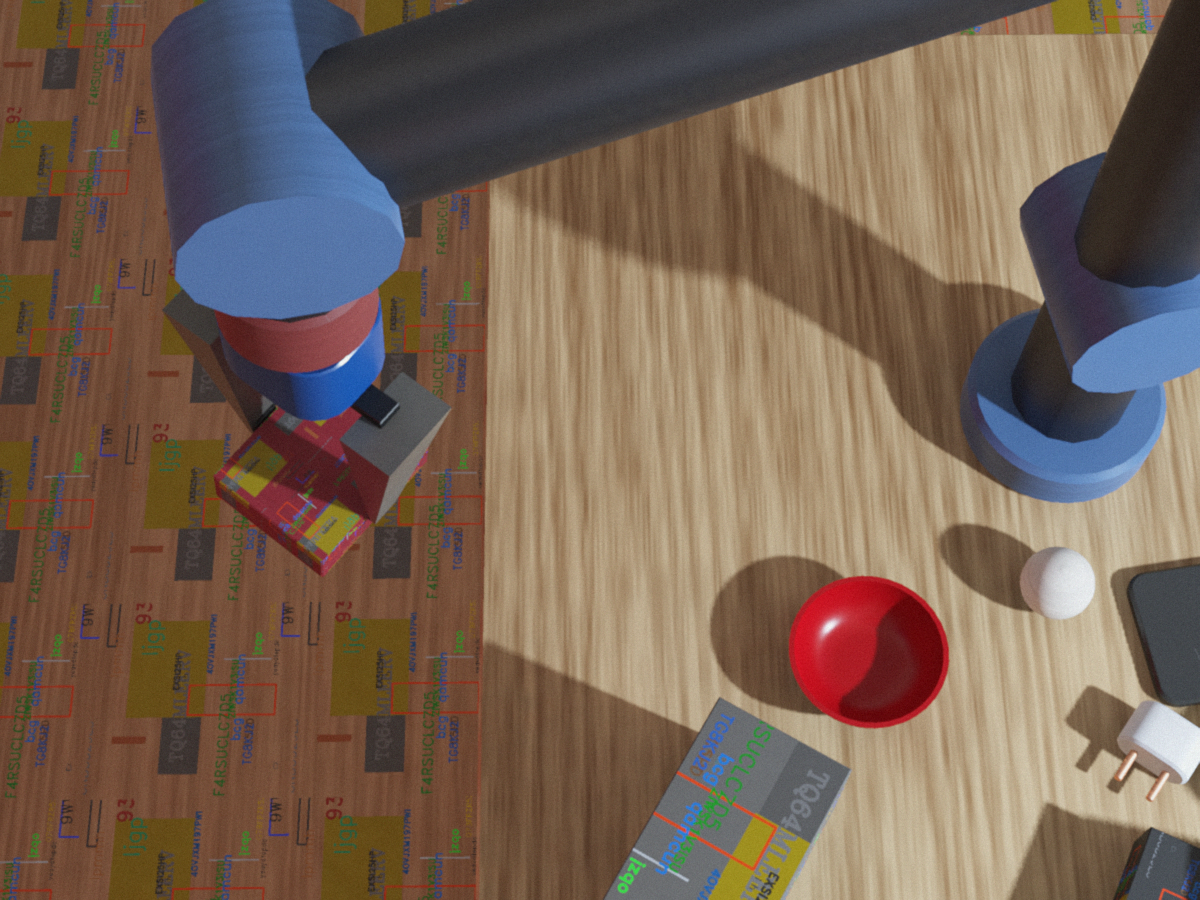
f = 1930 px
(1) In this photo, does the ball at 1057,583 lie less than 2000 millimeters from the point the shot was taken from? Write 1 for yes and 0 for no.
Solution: 1
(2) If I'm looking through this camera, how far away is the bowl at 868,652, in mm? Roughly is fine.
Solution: About 1052 millimeters.
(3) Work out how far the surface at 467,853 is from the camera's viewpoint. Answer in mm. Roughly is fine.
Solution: The surface at 467,853 sits about 1641 millimeters away.
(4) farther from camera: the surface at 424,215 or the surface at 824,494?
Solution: It's the surface at 424,215.
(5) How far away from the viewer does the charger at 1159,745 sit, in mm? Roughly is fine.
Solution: The camera is 1008 millimeters from the charger at 1159,745.
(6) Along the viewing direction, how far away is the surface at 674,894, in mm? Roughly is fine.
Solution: Estimated at 927 millimeters.
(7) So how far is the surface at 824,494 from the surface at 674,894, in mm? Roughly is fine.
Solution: I get 269 millimeters.
